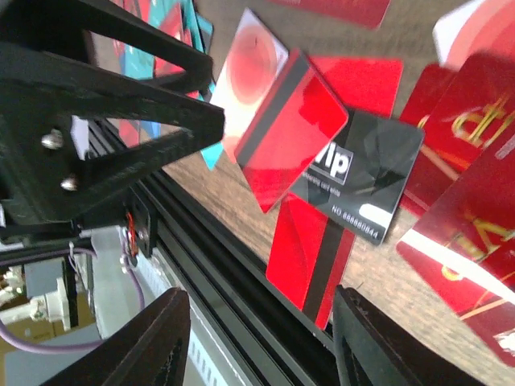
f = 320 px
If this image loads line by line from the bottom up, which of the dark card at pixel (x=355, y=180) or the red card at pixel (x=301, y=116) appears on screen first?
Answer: The dark card
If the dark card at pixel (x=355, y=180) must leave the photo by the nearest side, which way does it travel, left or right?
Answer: Right
